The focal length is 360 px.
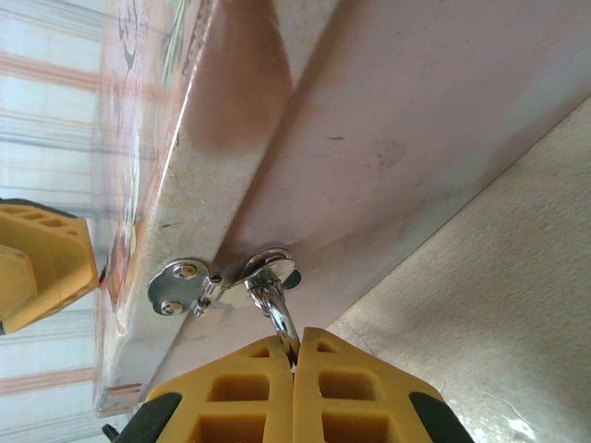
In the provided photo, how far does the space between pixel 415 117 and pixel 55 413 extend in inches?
32.30

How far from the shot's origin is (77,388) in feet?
2.168

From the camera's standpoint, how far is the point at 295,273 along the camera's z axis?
0.098 metres

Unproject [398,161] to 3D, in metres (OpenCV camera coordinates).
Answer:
(0.022, -0.012, 0.076)

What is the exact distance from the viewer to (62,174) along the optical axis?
61.7 centimetres

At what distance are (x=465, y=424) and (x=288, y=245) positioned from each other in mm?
74

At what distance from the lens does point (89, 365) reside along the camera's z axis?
667 millimetres

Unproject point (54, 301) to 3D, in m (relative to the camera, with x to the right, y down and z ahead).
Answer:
(-0.099, 0.034, 0.149)

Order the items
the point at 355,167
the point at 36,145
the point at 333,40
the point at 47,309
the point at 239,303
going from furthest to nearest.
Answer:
the point at 36,145 → the point at 47,309 → the point at 239,303 → the point at 355,167 → the point at 333,40

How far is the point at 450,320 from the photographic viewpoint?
0.108 m

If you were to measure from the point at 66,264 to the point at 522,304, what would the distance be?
0.157 m

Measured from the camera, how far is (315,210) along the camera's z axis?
0.080 metres

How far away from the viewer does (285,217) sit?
0.078 m

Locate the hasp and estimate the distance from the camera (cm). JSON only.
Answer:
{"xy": [223, 281], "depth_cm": 8.5}

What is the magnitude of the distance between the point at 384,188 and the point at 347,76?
0.110 ft

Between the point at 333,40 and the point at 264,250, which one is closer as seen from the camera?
the point at 333,40

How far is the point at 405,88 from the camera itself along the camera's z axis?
0.061 metres

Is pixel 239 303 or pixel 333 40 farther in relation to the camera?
pixel 239 303
